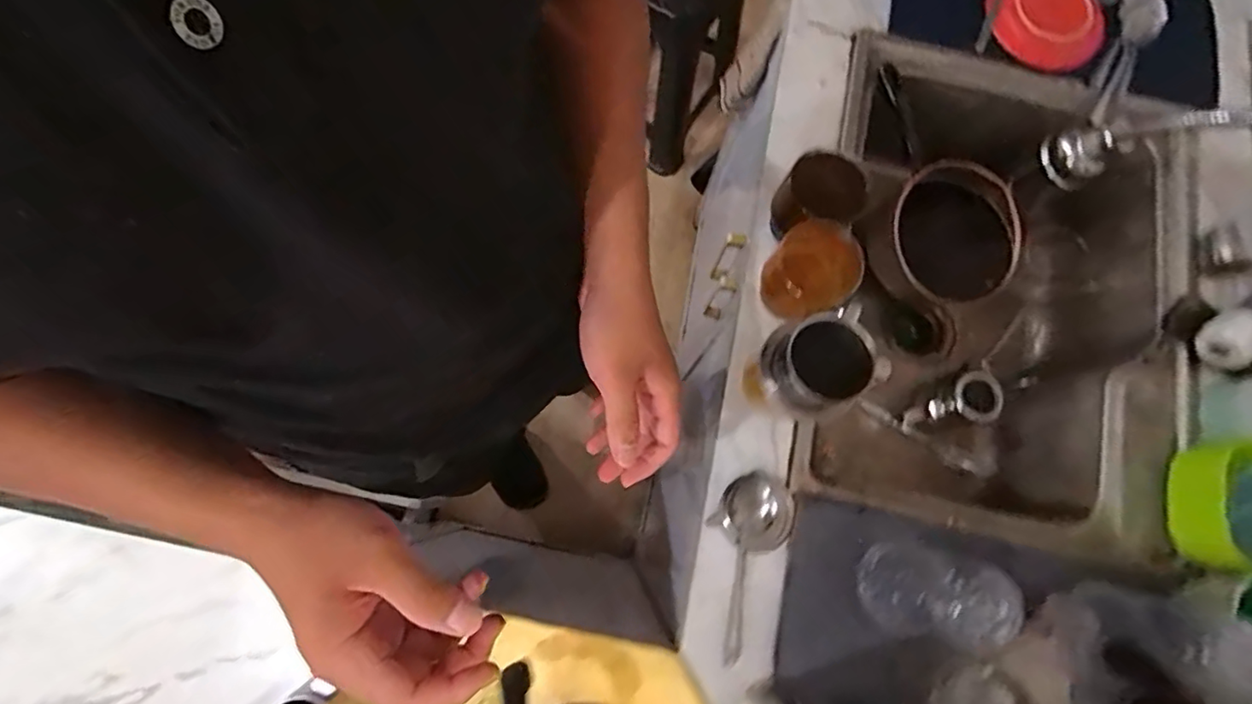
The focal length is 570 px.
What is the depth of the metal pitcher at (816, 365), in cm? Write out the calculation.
Edges: (764, 391), (872, 336)
Real size ≈ 10.4 cm
Size in pixels = √((872 - 764)² + (391 - 336)²) = 121 px
Distance = focal length · real size / size in pixels = 570 · 10.4 / 121 = 49.0 cm
